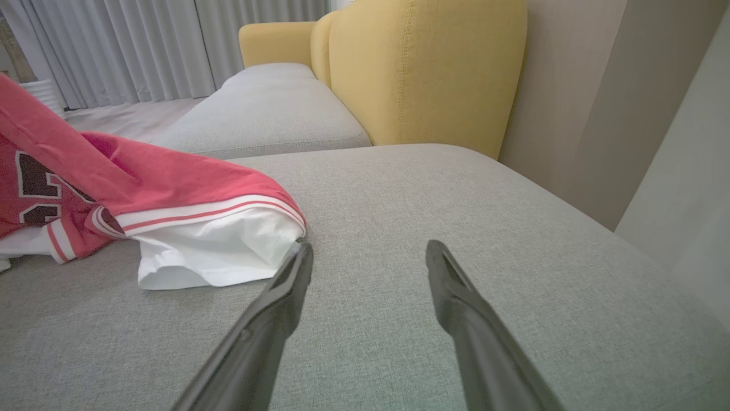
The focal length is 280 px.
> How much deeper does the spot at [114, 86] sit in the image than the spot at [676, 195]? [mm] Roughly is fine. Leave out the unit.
2438
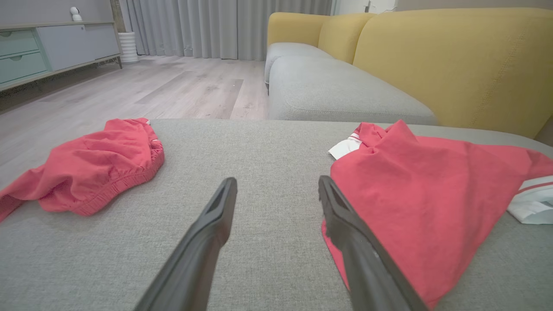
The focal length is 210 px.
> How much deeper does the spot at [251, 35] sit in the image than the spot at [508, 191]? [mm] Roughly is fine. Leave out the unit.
3108
